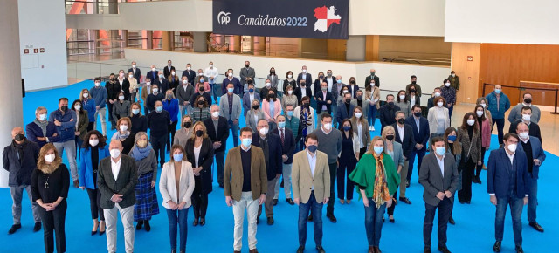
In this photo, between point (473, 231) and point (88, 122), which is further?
point (88, 122)

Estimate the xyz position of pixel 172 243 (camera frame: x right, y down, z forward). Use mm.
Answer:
(-1541, 1692, 8352)

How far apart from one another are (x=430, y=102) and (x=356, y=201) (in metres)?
7.23

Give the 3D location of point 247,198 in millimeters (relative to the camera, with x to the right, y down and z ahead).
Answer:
(-461, 1043, 8391)

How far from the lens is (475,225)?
10047 millimetres

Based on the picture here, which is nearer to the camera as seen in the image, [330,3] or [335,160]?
[335,160]

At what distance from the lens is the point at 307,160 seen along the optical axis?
27.4 ft

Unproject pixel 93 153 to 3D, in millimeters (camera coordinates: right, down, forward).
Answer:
(-2883, 427, 9008)

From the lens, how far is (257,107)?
42.8 feet

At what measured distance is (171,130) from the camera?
47.2ft

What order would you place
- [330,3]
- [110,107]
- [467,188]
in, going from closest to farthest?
[467,188], [110,107], [330,3]

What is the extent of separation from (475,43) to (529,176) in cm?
1469

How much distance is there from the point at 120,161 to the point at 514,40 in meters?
15.9

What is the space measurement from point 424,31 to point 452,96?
6.56 metres

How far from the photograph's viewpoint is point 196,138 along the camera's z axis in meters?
9.44

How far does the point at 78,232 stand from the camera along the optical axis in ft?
31.5

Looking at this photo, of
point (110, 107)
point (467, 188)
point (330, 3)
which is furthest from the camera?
point (330, 3)

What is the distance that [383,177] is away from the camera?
8.36m

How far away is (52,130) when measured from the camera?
36.5ft

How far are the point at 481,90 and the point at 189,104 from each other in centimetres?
1275

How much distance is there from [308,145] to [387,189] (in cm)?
129

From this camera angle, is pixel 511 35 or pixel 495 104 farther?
pixel 511 35

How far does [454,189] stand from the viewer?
8320mm
